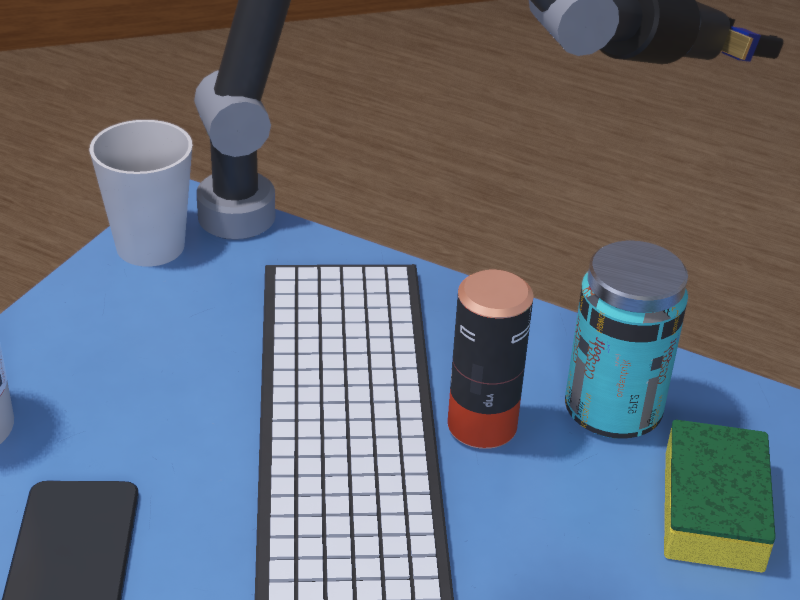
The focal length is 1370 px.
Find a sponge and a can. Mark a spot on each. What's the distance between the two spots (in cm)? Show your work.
Sponge: at (718, 496), depth ≈ 94.6 cm
Can: at (489, 358), depth ≈ 96.4 cm
Difference in the image plane ≈ 18.3 cm
Depth difference = 96.4 − 94.6 = 1.8 cm
Distance = √(difference in the image plane² + depth difference²) = √(18.3² + 1.8²) = 18.4 cm
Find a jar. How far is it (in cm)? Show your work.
Position in the image: (626, 338)
Opposite edges: (605, 436), (644, 242)
Size in pixels = √((644 − 605)² + (436 − 242)²) = 198 px
Actual size ≈ 15.0 cm
Distance = focal length × actual size / size in pixels = 1370 × 15.0 / 198 = 103.8 cm
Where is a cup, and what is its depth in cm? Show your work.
Position in the image: (147, 195)
Opposite edges: (141, 120), (141, 265)
Size in pixels = 265 − 120 = 145 px
Actual size ≈ 12.4 cm
Distance = focal length × actual size / size in pixels = 1370 × 12.4 / 145 = 117.2 cm
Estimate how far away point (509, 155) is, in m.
2.87
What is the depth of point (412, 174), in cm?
280.2
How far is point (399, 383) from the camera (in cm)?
105.3
